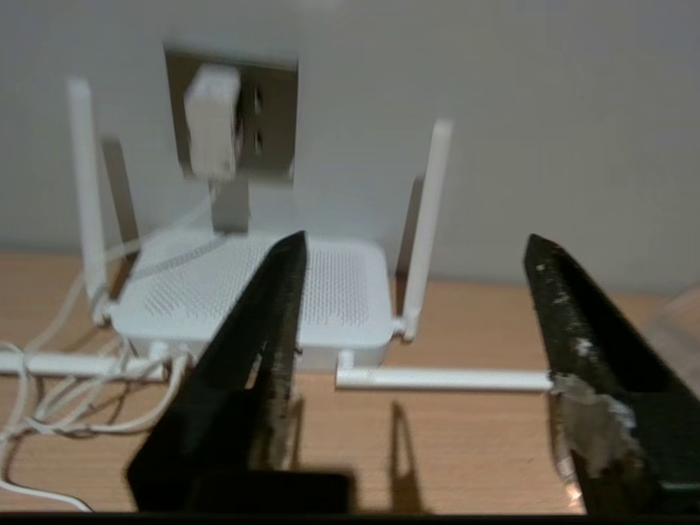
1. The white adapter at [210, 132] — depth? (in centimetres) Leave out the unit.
29.8
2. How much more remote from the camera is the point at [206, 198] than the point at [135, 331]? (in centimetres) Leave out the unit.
5.3
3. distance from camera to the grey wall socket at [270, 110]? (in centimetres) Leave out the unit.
33.6
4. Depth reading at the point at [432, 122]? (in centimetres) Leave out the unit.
35.8
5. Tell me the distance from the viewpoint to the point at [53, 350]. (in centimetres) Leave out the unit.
36.3
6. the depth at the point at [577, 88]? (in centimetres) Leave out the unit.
34.3
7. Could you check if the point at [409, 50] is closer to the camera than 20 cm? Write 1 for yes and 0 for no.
0
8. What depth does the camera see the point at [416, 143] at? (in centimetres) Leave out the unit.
37.0
